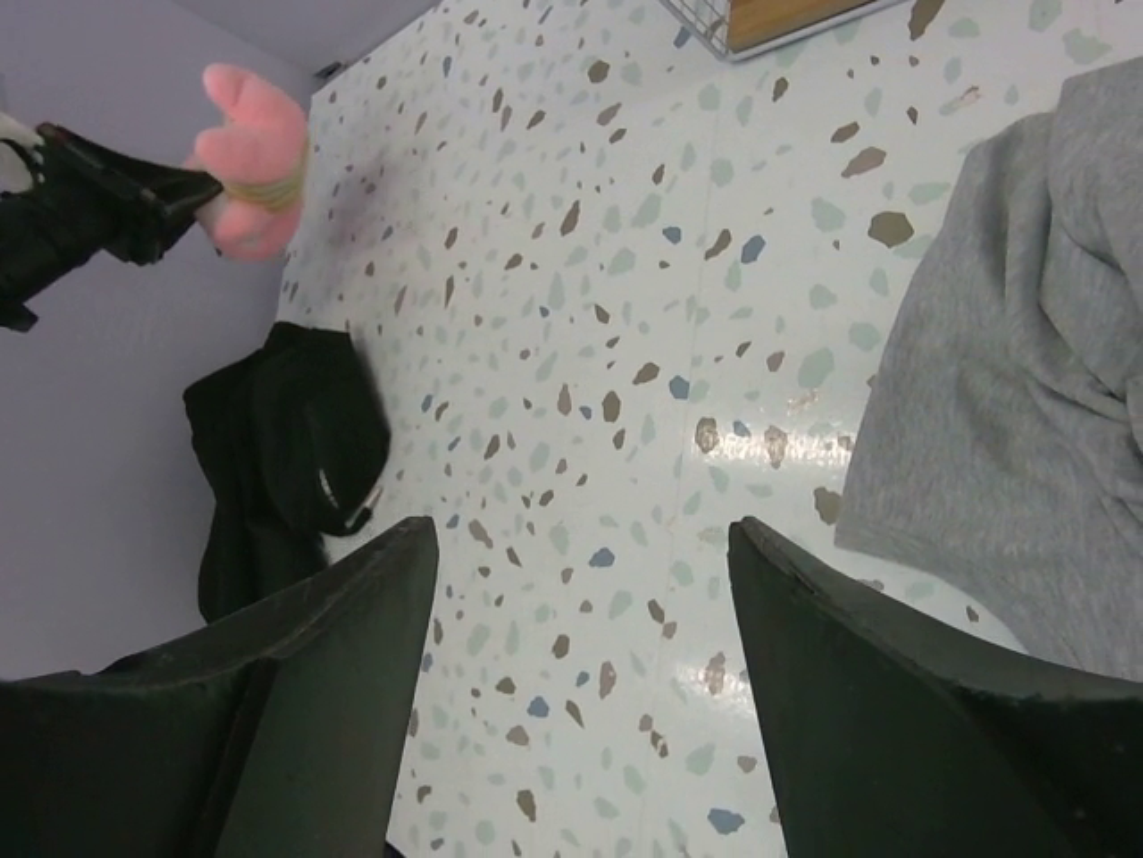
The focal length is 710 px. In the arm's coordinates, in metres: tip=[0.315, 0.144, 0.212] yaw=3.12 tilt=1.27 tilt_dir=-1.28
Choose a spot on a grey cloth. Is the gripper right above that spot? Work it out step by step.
Grey cloth: pixel (993, 478)
Spot straight below the gripper: (918, 572)
Offset right in the image ≈ 0.034 m
Offset up in the image ≈ 0.033 m
Image right, in the arm's axes = (cos(yaw), sin(yaw)) = (cos(3.12), sin(3.12)) = (-1.000, 0.022)
Image up, in the arm's axes = (-sin(yaw), cos(yaw)) = (-0.022, -1.000)
Move = offset right × image right + offset up × image up = 0.034 × (-1.000, 0.022) + 0.033 × (-0.022, -1.000) = (-0.035, -0.032) m
Target = tip + move = (0.315, 0.144) + (-0.035, -0.032) = (0.280, 0.112) m
Distance to move = √((-0.035)² + (-0.032)²) = 0.047 m
Lined up (within 0.02 m)? 0.047 ≥ 0.02, so no
